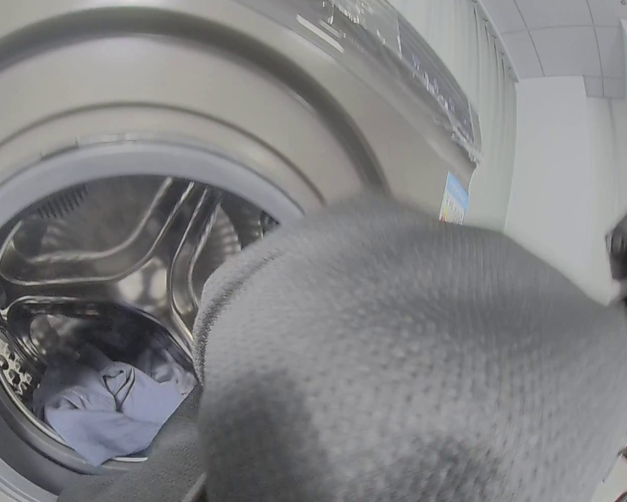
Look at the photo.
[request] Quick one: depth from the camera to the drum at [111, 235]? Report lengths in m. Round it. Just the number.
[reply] 0.31
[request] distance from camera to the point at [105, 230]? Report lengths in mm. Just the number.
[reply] 307
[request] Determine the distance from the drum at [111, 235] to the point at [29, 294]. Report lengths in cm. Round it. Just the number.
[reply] 17
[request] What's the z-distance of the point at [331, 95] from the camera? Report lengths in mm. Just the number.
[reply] 173
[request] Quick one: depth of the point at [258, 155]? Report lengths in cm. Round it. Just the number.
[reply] 16
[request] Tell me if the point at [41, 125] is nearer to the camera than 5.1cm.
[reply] no
